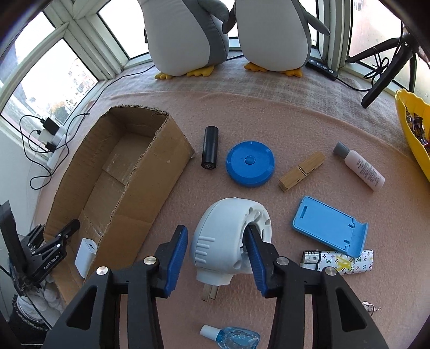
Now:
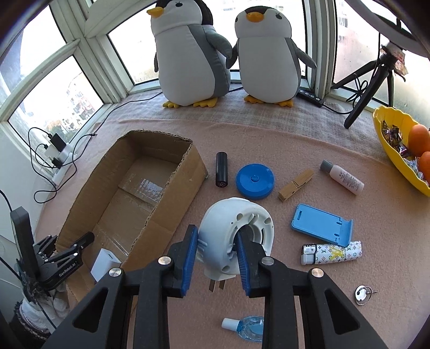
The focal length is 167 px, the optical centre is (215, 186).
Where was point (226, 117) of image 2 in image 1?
[223, 86]
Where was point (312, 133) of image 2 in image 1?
[325, 109]
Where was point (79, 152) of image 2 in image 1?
[72, 133]
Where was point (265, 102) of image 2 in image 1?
[268, 71]
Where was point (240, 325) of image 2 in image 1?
[220, 335]
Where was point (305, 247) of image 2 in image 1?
[306, 254]
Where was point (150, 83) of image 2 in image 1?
[145, 56]
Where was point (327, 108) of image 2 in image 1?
[342, 82]
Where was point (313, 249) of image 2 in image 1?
[316, 258]
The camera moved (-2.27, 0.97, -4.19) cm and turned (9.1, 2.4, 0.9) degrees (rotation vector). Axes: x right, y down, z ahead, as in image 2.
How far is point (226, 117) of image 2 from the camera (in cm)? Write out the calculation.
Same point in image 1: (223, 86)
Lens distortion: too large to triangulate
Depth ≈ 30.9 cm
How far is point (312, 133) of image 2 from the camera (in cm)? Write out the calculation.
Same point in image 1: (325, 109)
Lens distortion: too large to triangulate
Depth ≈ 24.3 cm
